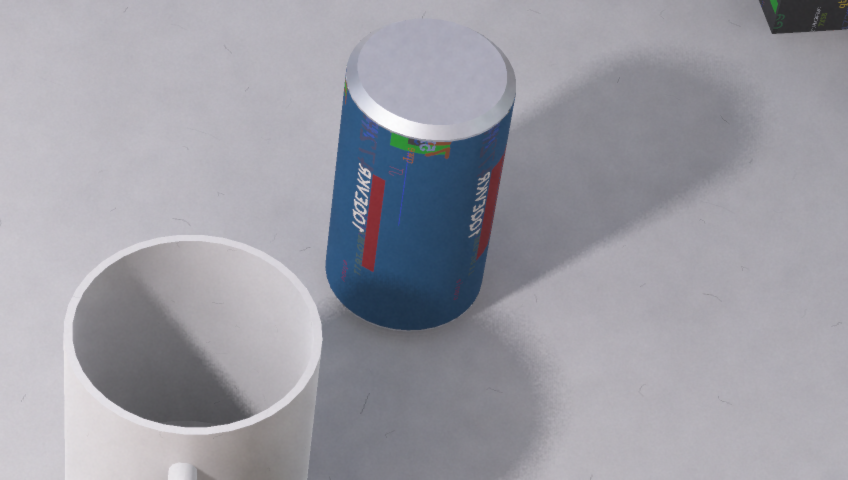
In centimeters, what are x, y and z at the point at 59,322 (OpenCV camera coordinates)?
(-14.8, 3.4, 102.7)

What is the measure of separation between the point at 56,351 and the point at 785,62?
374 mm

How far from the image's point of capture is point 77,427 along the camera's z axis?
0.890 meters

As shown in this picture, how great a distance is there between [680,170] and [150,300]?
288mm

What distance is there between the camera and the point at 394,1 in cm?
117.3

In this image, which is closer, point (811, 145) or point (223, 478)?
point (223, 478)

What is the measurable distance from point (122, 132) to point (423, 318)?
0.168 meters

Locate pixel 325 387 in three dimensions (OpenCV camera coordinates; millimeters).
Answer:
(-40, 59, 1018)

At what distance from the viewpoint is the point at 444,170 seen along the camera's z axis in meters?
0.965

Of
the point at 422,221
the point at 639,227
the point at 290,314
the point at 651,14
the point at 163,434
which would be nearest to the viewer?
the point at 163,434

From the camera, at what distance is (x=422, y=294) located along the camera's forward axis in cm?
102.0

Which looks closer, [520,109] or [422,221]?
[422,221]

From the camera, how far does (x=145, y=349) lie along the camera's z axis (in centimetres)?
95.5

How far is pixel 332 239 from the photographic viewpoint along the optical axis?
103.0 cm

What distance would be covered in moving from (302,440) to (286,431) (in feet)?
0.073

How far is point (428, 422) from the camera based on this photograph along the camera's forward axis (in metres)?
1.012

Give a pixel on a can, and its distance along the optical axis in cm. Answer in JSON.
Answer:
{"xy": [417, 172], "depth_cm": 96.5}

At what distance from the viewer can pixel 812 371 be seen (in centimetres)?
104.9
